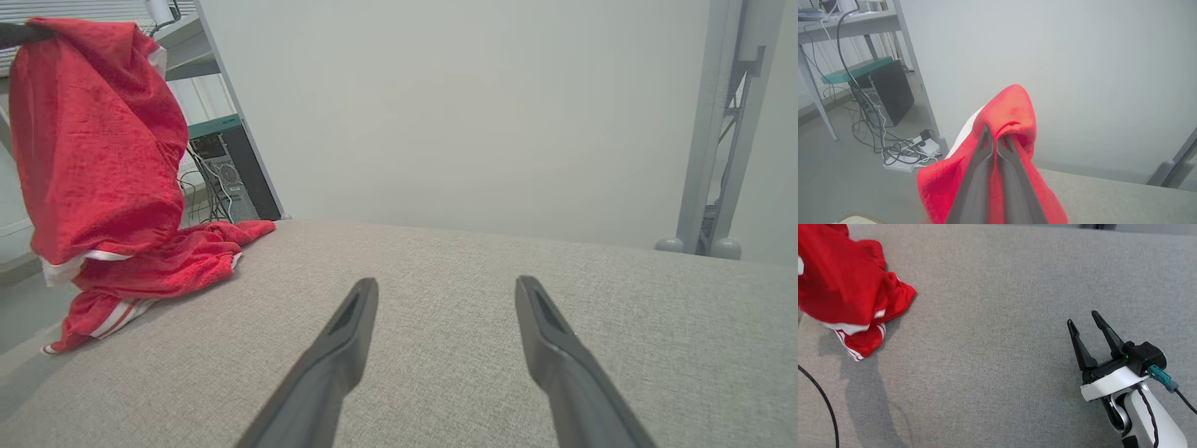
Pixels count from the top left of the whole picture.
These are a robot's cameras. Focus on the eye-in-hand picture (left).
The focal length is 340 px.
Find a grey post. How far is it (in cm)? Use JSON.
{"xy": [718, 119], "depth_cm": 43.4}
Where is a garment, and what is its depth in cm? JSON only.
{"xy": [96, 155], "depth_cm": 28.3}
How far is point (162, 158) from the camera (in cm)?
32.2
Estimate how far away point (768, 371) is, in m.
0.158
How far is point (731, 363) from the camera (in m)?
0.166
